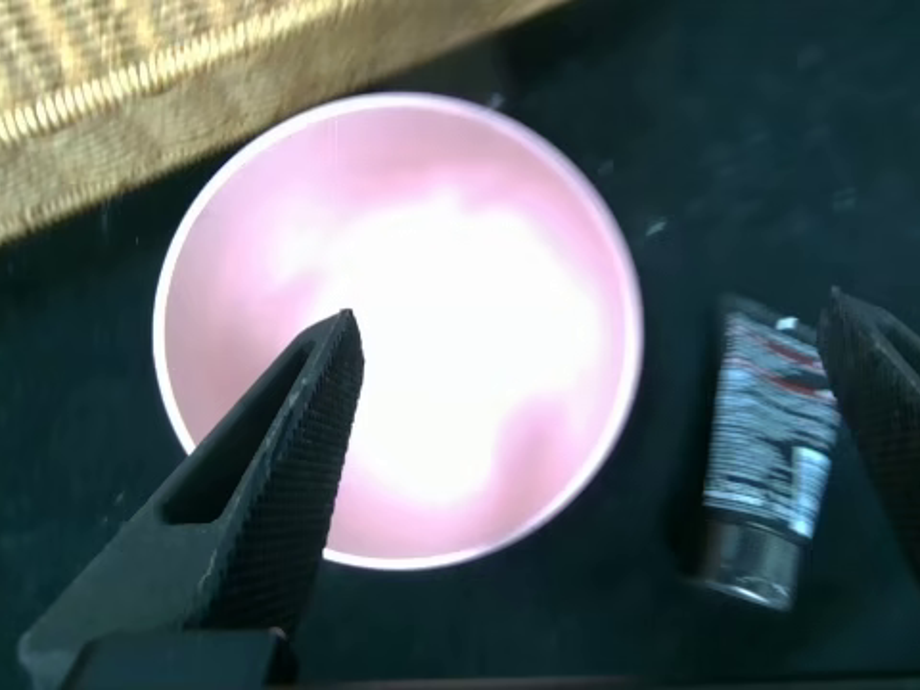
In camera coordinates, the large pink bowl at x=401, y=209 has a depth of 0.241 meters.
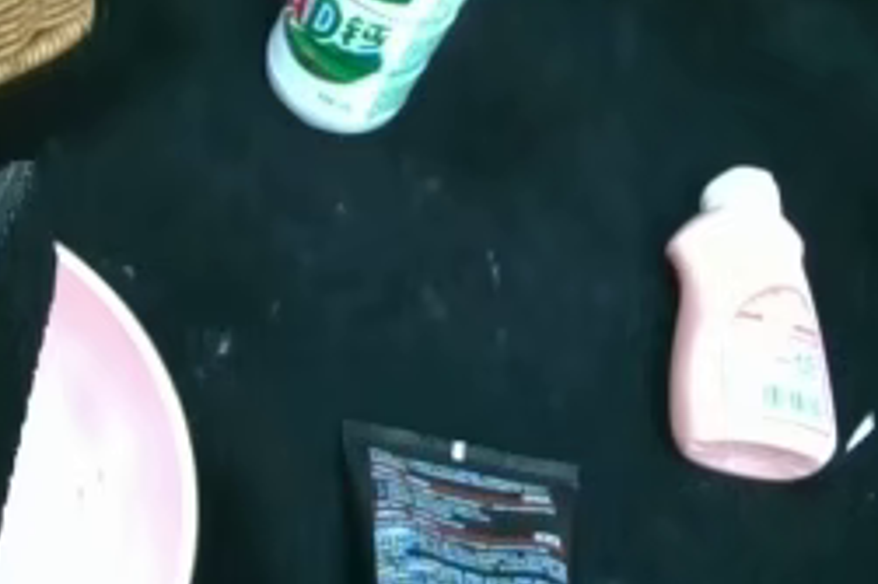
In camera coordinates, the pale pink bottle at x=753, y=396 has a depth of 0.358 meters.
